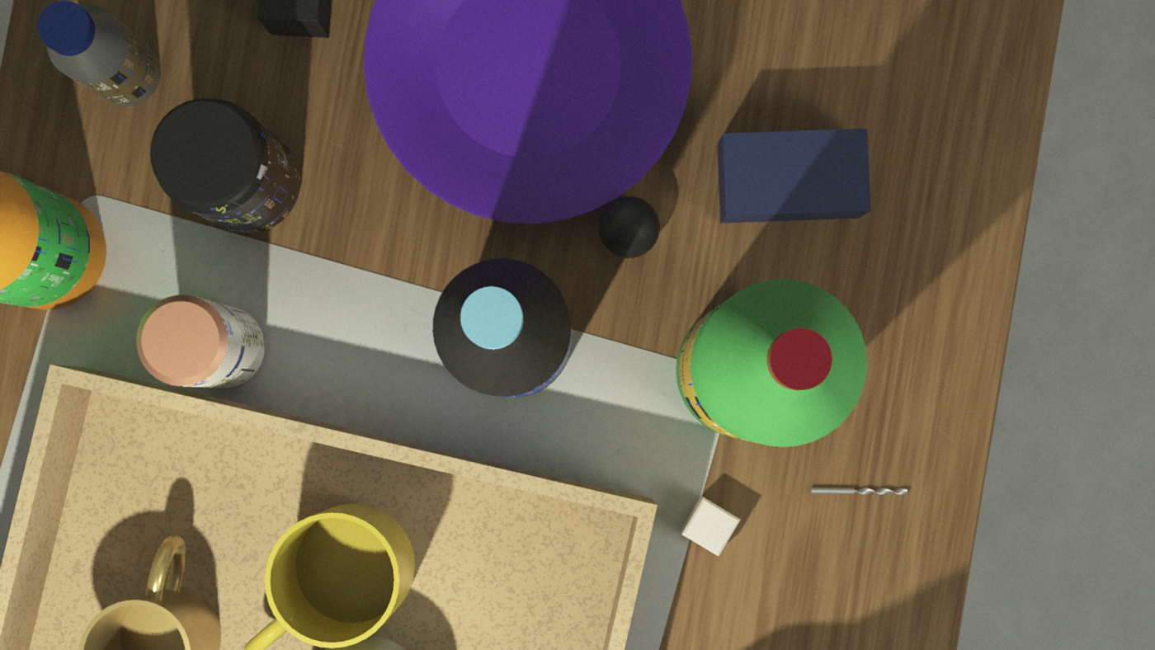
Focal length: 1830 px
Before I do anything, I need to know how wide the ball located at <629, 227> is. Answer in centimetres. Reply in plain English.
I'd put it at 3.9 cm.
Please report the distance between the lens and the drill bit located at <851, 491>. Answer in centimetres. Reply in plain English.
Close to 118.3 cm.
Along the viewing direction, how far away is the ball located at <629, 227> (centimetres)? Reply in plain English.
I'd say 115.6 cm.
